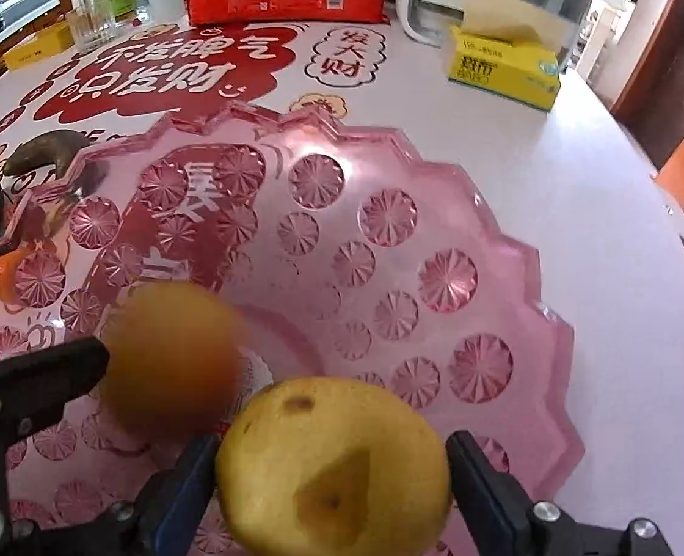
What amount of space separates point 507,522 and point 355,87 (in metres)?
0.371

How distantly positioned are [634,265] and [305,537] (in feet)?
1.077

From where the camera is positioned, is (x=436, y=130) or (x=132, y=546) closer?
(x=132, y=546)

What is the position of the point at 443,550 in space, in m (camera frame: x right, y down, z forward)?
(0.036, 0.092, 0.099)

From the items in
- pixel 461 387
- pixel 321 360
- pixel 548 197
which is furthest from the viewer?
pixel 548 197

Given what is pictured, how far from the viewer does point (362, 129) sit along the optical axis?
18.0 centimetres

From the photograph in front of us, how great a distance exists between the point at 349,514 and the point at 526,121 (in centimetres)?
41.1

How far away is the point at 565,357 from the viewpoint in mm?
118

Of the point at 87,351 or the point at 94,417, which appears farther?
the point at 94,417

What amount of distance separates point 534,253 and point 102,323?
21.4cm

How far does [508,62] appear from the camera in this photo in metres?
0.338

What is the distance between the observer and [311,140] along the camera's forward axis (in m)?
0.186

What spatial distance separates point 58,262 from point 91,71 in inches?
16.27

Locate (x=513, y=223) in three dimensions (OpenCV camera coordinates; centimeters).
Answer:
(12.6, -4.4, 25.4)

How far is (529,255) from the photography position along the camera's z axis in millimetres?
141

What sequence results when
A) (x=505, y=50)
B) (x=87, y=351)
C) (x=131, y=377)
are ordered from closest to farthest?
(x=87, y=351)
(x=131, y=377)
(x=505, y=50)

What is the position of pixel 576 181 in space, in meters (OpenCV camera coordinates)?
(0.225, -0.102, 0.303)

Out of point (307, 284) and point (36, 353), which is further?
point (307, 284)

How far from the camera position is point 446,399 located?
143mm

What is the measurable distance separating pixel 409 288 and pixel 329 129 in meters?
0.091

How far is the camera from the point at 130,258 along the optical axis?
181 millimetres

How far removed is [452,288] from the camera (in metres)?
0.162

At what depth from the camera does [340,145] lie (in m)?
0.184
